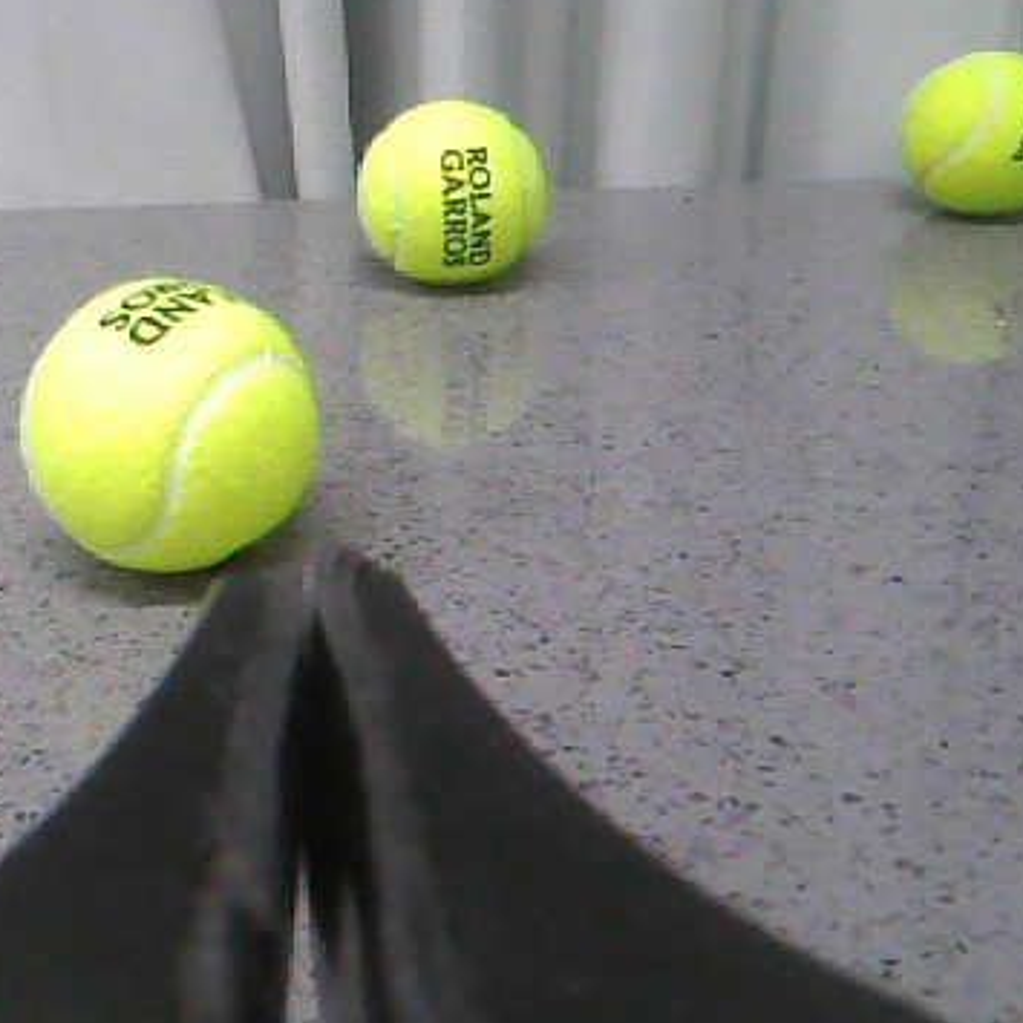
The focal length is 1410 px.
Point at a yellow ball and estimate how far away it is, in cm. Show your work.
Position in the image: (171, 399)
Opposite edges: (21, 423), (315, 423)
Size in pixels = 315 - 21 = 294 px
Physical size ≈ 6.6 cm
Depth = focal length * physical size / size in pixels = 1410 * 6.6 / 294 = 31.7 cm
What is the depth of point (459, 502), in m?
0.36
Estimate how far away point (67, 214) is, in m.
0.66
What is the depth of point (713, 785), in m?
0.26
